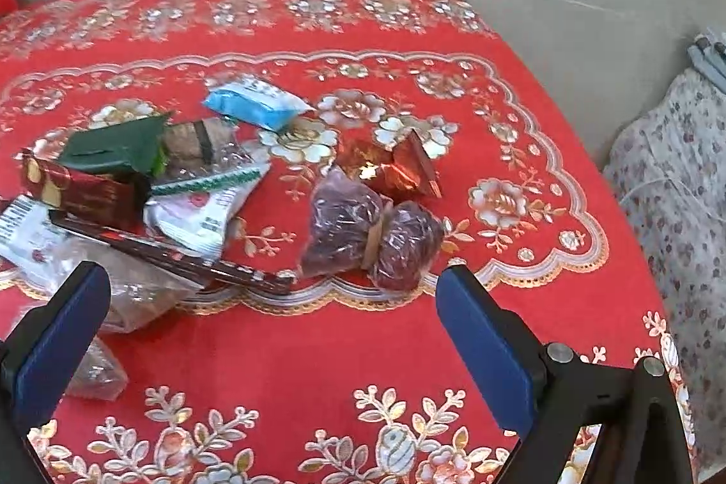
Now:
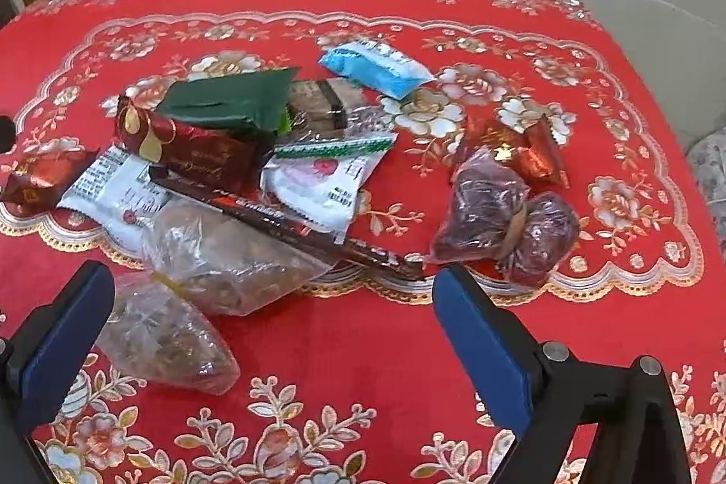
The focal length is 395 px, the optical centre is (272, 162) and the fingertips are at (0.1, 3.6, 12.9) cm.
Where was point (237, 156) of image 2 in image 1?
[122, 197]
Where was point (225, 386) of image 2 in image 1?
[115, 395]
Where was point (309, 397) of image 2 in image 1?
[196, 402]
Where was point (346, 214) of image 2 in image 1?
[218, 240]
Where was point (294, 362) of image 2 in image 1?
[181, 372]
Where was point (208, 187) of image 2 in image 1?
[98, 224]
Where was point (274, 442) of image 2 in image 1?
[170, 443]
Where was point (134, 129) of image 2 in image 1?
[36, 179]
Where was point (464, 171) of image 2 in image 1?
[318, 191]
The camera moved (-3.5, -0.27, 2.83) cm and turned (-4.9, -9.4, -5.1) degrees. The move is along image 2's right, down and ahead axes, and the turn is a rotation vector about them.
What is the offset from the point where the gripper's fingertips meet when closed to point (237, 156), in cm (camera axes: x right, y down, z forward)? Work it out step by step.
In image 1: (122, 197)
Lens distortion: too large to triangulate
Depth by eye ≈ 21.5 cm
Right of the camera = (x - centre x) * depth / focal length = (237 - 272) * 21.5 / 395 = -1.9 cm
Down from the camera = (y - centre y) * depth / focal length = (156 - 162) * 21.5 / 395 = -0.3 cm
Offset = (right, down, depth) - fingertips = (-1.9, -0.3, 21.5) - (0.1, 3.6, 12.9) = (-2.0, -3.9, 8.6) cm
Is that point where the fingertips would close? no
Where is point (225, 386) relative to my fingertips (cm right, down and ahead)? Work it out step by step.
In image 1: (115, 395)
Lens distortion: too large to triangulate
Depth by eye ≈ 13.6 cm
Right of the camera ≈ -1.9 cm
Down from the camera ≈ 8.8 cm
Offset = (right, down, depth) - fingertips = (-1.9, 8.8, 13.6) - (0.1, 3.6, 12.9) = (-2.0, 5.2, 0.7) cm
Is that point where the fingertips would close? no
